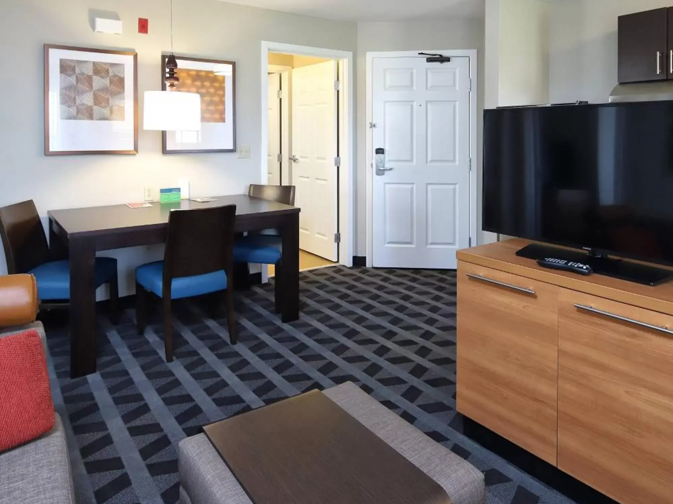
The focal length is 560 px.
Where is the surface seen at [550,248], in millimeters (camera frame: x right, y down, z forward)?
(859, -13, 2263)

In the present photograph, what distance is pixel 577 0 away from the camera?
4528mm

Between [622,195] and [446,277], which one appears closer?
[622,195]

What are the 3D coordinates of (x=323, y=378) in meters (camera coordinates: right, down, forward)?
(-0.07, 0.69, 3.03)

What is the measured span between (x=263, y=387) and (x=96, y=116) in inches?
97.0

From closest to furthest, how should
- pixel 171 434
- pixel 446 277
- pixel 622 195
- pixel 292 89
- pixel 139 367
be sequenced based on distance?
1. pixel 622 195
2. pixel 171 434
3. pixel 139 367
4. pixel 446 277
5. pixel 292 89

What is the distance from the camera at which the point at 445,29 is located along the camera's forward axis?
5256 millimetres

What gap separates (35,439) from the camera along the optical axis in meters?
1.52

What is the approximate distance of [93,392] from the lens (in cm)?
284

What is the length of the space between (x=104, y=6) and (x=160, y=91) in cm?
70

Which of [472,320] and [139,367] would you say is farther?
[139,367]

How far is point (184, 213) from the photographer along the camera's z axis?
3.12 metres

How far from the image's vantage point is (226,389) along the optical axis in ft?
9.46

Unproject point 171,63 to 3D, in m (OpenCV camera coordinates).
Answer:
(-1.19, -1.37, 4.00)

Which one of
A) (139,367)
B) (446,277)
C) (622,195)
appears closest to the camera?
(622,195)

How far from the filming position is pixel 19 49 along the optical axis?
3.71m

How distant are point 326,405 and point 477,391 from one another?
0.82 meters

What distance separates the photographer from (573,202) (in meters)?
2.10

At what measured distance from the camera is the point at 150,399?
277cm

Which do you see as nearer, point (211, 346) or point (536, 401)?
point (536, 401)

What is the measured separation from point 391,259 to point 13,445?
14.3 feet

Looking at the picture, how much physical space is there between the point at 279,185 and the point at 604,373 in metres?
3.39

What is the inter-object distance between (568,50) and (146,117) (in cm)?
341
